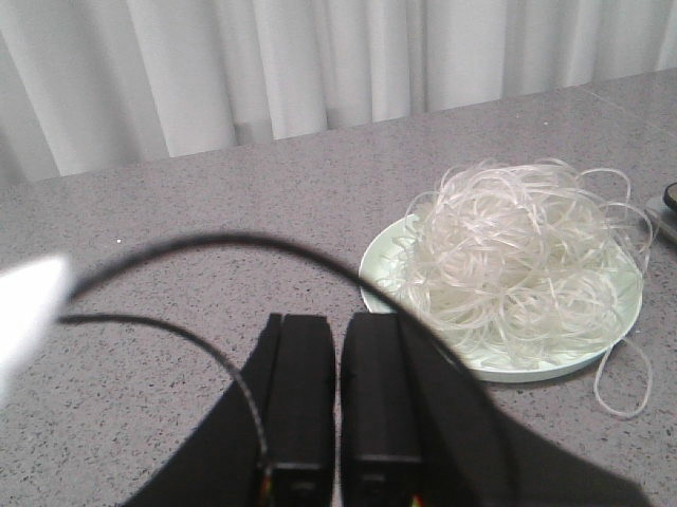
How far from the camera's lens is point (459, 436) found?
0.231 ft

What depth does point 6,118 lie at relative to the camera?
62.4 cm

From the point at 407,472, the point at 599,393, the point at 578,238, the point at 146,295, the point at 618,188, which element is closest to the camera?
the point at 407,472

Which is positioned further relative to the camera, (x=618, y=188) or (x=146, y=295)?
(x=618, y=188)

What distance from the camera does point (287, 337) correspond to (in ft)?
0.33

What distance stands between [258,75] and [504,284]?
17.65 inches

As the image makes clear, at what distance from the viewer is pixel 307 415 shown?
0.08 m

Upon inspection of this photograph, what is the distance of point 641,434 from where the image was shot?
0.886 ft

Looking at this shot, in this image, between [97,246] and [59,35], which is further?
[59,35]

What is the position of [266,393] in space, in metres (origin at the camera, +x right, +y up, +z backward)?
(-0.012, -0.026, -0.083)

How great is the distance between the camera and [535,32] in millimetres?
676

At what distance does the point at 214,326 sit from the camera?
37.6cm

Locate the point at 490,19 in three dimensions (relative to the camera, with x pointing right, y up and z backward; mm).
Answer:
(180, 252, -624)

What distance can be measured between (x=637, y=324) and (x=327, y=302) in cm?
20.5

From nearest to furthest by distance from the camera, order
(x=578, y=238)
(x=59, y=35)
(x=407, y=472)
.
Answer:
(x=407, y=472) → (x=578, y=238) → (x=59, y=35)

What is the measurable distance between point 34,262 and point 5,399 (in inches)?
6.66

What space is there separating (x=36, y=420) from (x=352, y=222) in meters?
0.28

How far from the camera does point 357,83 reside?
2.188 feet

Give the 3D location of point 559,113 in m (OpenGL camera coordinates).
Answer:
(0.261, 0.138, -0.620)

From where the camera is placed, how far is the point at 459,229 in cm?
31.0

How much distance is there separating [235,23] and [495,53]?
1.041ft

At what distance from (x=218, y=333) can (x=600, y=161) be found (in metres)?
0.40

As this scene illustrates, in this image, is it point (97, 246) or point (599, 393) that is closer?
point (599, 393)
